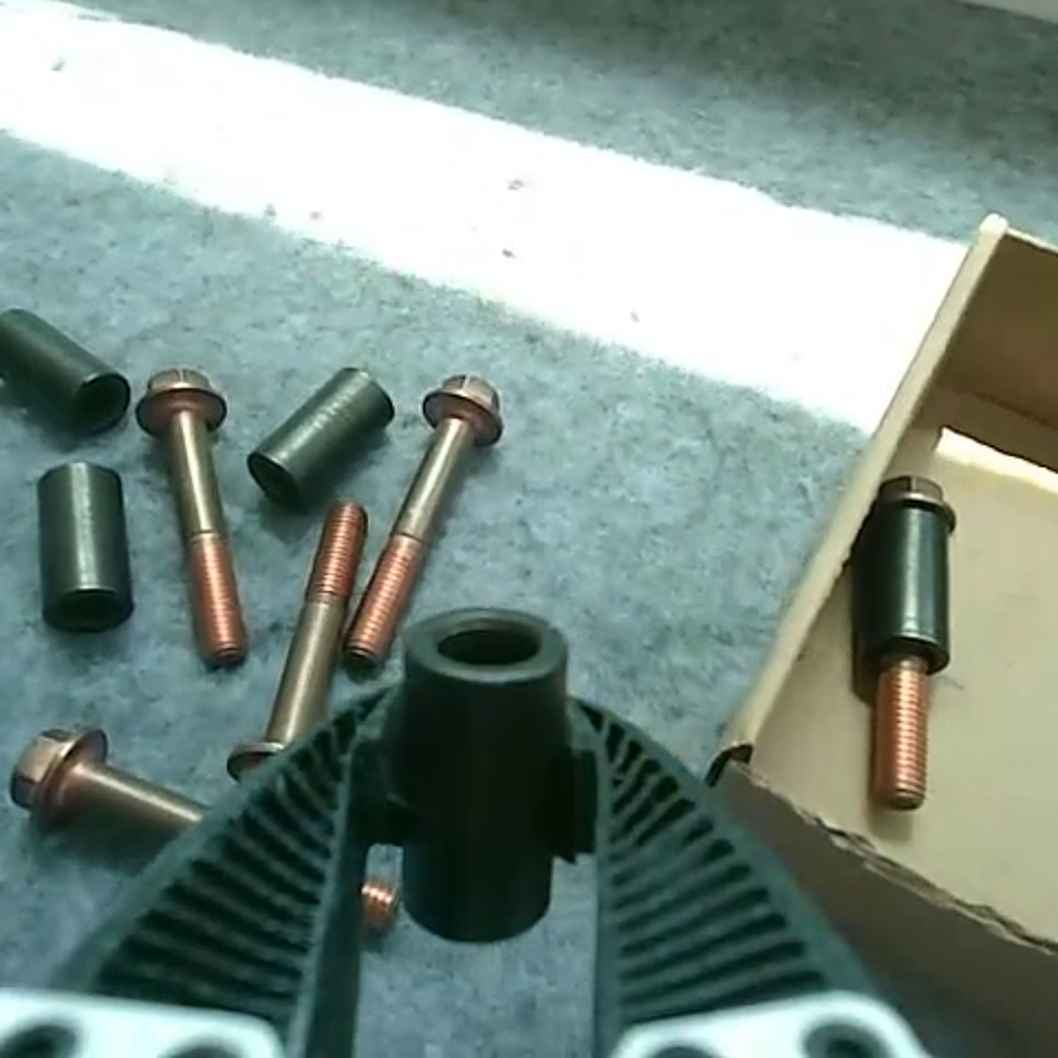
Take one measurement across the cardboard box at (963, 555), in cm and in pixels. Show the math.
Physical span ≈ 14.8 cm
Edges: (963, 261), (963, 995)
Apparent span = 995 − 261 = 734 px
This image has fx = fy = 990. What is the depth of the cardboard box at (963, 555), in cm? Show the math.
Depth = focal length × physical span / apparent span = 990 × 14.8 / 734 = 20.0 cm
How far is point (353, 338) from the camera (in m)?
0.267
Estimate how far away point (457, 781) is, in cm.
11.0
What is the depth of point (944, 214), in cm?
31.2
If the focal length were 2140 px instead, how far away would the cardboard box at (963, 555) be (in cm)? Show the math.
Depth = focal length × physical span / apparent span = 2140 × 14.8 / 734 = 43.1 cm
